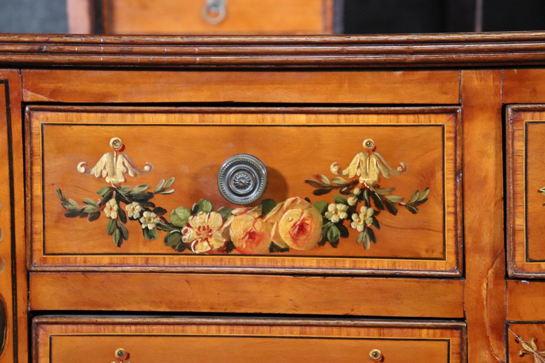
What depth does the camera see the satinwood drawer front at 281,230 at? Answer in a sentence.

The camera's distance to the satinwood drawer front at 281,230 comes out to 433 millimetres.

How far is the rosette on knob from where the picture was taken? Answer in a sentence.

From the look of it, the rosette on knob is 429 millimetres from the camera.

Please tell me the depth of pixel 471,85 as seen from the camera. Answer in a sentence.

From the look of it, pixel 471,85 is 426 millimetres from the camera.

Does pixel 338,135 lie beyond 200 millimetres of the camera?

yes

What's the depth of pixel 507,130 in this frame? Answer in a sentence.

Pixel 507,130 has a depth from the camera of 423 millimetres.

